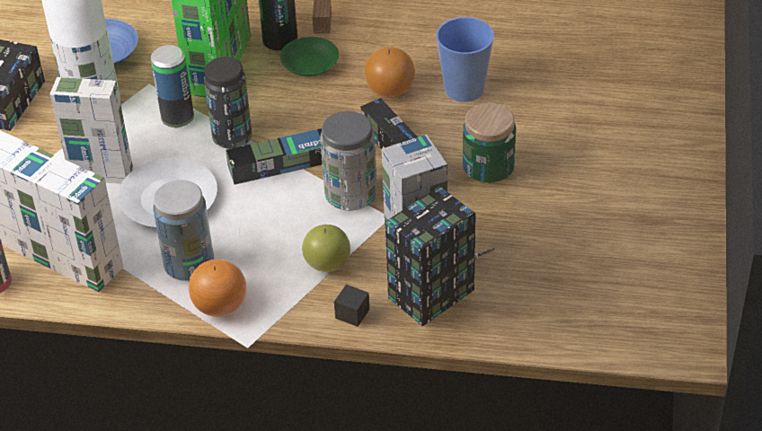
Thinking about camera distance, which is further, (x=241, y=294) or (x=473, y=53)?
(x=473, y=53)

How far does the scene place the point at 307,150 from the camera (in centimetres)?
245.9

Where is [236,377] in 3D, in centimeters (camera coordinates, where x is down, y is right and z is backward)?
(33.0, -29.4, -326.5)

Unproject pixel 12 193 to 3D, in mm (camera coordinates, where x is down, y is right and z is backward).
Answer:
(-31, -522, -2268)

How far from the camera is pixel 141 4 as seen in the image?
2.785m

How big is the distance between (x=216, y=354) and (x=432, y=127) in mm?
974

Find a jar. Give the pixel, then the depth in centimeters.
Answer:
[349,161], 233.5 centimeters

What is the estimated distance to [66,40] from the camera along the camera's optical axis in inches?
96.65

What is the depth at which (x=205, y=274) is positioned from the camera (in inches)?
87.94

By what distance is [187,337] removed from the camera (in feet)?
7.424

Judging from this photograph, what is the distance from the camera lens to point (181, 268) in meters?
2.299

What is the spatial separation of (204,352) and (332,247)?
3.597ft

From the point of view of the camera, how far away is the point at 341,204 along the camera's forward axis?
240.2 cm

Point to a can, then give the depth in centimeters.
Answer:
(172, 86), 249.0 centimeters

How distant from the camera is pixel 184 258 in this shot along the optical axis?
2.284 meters

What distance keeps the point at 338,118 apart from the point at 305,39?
1.174 ft

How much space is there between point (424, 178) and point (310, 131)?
341 mm

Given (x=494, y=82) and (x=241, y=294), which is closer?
(x=241, y=294)

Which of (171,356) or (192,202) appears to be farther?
(171,356)
